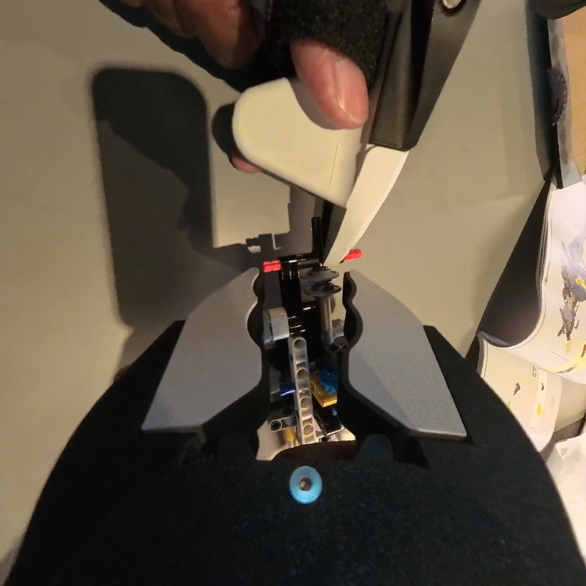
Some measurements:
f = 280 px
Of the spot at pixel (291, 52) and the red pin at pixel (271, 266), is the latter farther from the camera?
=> yes
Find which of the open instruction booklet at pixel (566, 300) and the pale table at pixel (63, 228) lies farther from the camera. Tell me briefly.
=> The open instruction booklet is deeper.
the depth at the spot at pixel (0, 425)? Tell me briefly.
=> Its depth is about 14.0cm.
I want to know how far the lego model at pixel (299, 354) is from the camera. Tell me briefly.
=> 13.6cm.
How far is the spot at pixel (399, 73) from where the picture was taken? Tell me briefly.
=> Estimated at 8.0cm.
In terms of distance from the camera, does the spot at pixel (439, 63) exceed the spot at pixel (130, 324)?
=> no
